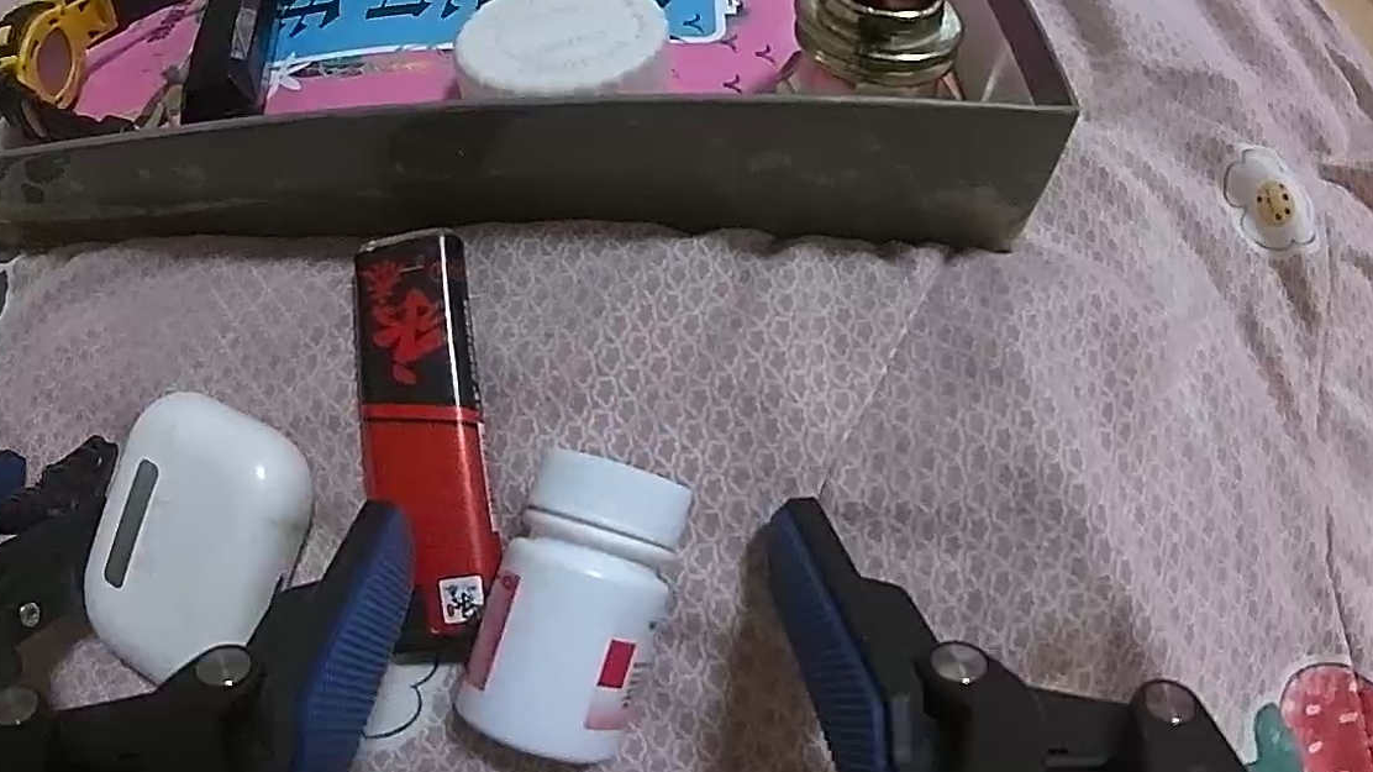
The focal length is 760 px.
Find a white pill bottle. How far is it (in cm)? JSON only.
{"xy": [579, 597], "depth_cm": 10.7}
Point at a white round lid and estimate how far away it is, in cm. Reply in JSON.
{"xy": [552, 38], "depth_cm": 16.0}
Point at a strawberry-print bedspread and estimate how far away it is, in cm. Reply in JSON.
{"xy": [1231, 435], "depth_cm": 11.5}
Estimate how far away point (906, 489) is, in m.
0.118
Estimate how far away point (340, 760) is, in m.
0.075
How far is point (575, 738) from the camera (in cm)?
10.4
